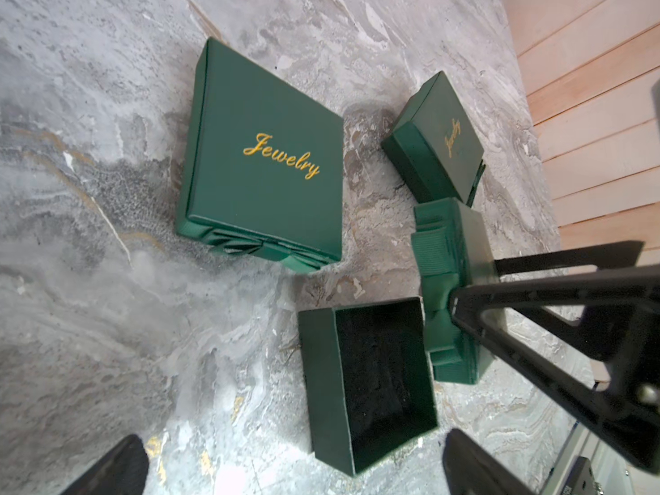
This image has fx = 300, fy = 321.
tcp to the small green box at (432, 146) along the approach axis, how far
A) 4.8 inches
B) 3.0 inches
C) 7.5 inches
C
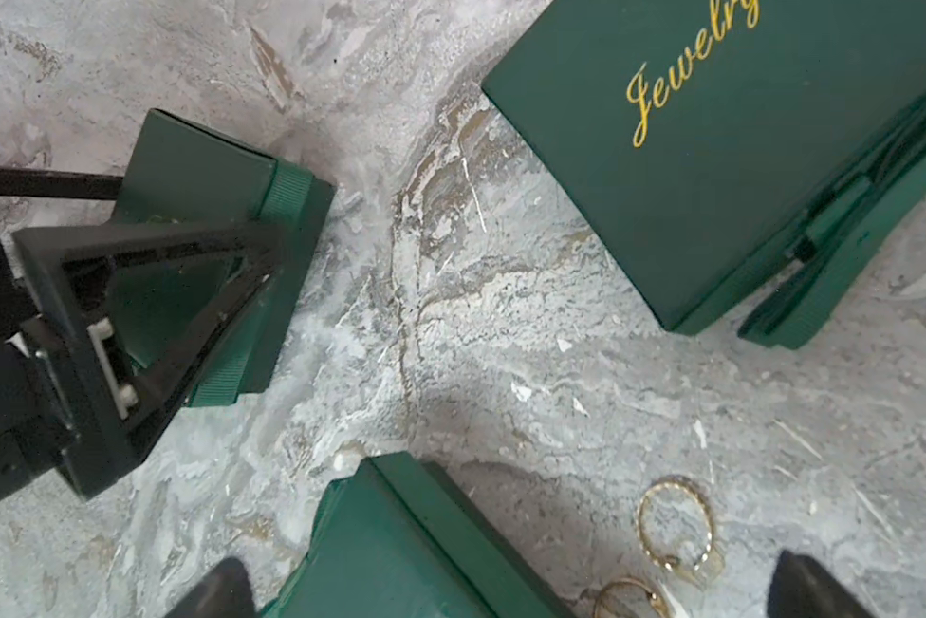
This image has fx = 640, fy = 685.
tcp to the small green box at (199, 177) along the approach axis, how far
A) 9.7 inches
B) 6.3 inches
B
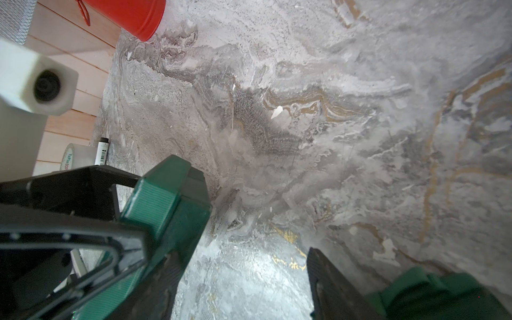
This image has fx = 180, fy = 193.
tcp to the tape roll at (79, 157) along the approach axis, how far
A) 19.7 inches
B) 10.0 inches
B
